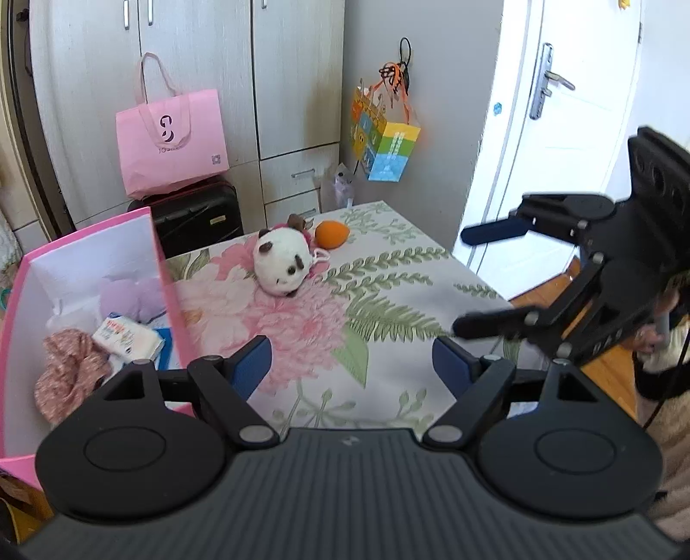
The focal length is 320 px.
nearer of pixel (352, 425) and the floral table seen at (388, 275)	pixel (352, 425)
nearest pick (pixel (251, 57), pixel (293, 536))	pixel (293, 536)
deeper of pixel (451, 184) and pixel (356, 379)	pixel (451, 184)
